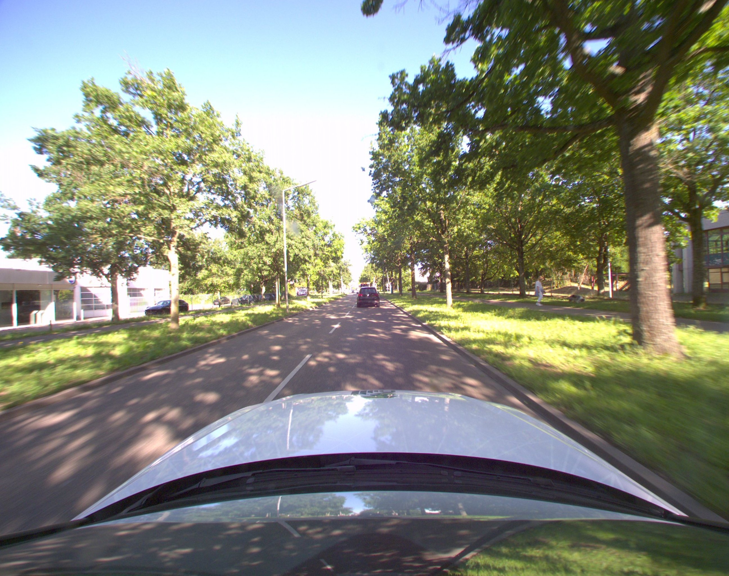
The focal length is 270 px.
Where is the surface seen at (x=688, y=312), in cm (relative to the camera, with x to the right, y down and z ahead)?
(1039, 85, 887)

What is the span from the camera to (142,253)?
17076mm

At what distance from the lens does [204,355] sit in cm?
702

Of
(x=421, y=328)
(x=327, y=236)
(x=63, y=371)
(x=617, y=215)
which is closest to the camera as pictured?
(x=63, y=371)

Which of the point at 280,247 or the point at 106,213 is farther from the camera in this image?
the point at 280,247

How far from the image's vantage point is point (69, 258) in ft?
45.2

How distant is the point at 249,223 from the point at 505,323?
39.2ft

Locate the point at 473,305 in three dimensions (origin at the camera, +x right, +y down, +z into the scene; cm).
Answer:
(634, 117, 1666)

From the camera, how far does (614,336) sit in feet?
18.3

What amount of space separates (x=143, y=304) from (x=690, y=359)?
183 ft

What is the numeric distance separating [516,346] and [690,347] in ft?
9.06

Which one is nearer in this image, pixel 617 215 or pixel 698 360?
pixel 698 360

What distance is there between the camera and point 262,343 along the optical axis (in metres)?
8.15

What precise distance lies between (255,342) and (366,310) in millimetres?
10695

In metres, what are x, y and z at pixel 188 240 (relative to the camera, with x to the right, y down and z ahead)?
(-7.87, -1.96, 11.83)

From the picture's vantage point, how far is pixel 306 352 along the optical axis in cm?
657

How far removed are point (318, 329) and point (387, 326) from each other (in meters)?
2.69

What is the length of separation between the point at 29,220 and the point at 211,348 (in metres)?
14.0

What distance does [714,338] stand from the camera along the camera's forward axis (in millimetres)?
5185

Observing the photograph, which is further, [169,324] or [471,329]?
[169,324]

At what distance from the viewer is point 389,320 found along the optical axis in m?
12.7

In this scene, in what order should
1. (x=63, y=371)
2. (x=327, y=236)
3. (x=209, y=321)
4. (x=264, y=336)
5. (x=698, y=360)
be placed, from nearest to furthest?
(x=698, y=360) < (x=63, y=371) < (x=264, y=336) < (x=209, y=321) < (x=327, y=236)

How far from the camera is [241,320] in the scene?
44.5ft
